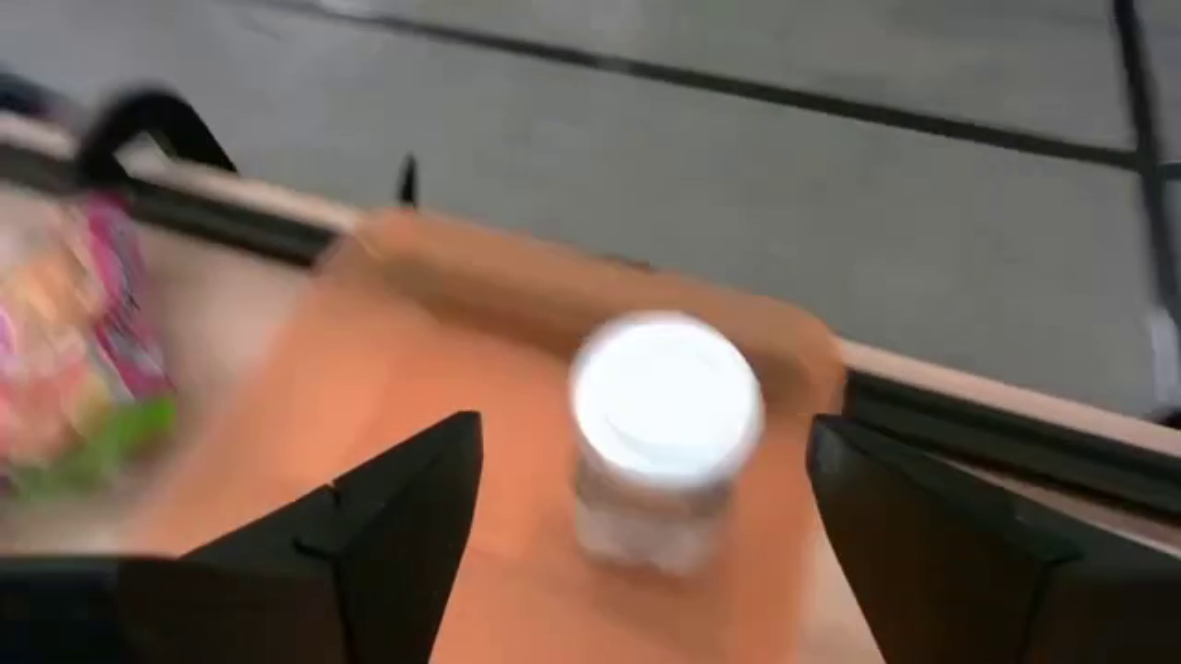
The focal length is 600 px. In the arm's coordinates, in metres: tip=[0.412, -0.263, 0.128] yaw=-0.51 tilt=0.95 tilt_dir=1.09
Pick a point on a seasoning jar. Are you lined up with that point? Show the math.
Seasoning jar: pixel (667, 399)
Going straight down, the gripper lands at: (642, 506)
Offset right in the image ≈ 0.007 m
Offset up in the image ≈ 0.022 m
Image right, in the arm's axes = (cos(yaw), sin(yaw)) = (cos(-0.51), sin(-0.51)) = (0.873, -0.488)
Image up, in the arm's axes = (-sin(yaw), cos(yaw)) = (0.488, 0.873)
Move = offset right · image right + offset up · image up = 0.007 · (0.873, -0.488) + 0.022 · (0.488, 0.873) = (0.017, 0.016) m
Goal = tip + move = (0.412, -0.263) + (0.017, 0.016) = (0.429, -0.247) m
Distance to move = √(0.017² + 0.016²) = 0.023 m
Lined up (within 0.02 m)? 0.023 ≥ 0.02, so no
